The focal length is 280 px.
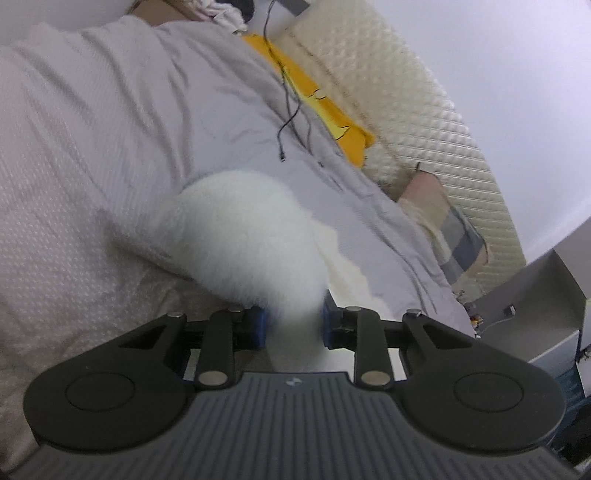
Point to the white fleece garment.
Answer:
[244,236]

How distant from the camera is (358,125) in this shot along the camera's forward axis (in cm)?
111.1

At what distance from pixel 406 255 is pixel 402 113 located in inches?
25.58

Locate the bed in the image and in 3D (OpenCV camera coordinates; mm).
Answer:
(74, 185), at (-204, -44, 191)

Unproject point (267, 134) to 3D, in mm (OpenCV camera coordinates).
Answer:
(-60, -214, 572)

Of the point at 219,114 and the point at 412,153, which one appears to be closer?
the point at 219,114

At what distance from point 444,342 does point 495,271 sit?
1.703 metres

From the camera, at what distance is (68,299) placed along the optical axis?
0.502 feet

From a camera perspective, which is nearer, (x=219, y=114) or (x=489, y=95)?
(x=219, y=114)

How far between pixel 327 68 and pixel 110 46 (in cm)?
92.9

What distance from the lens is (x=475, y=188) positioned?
1.143m

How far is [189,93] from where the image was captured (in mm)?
395

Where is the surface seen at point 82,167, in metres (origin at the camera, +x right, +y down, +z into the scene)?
(-0.210, -0.064, 0.206)

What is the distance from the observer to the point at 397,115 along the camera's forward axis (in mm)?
1069

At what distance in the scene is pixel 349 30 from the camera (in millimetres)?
919

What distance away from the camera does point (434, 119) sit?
41.42 inches

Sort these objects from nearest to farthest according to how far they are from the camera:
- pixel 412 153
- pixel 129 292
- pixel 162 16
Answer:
pixel 129 292, pixel 162 16, pixel 412 153

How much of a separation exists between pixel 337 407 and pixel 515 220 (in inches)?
69.33

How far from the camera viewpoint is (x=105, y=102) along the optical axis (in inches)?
10.15
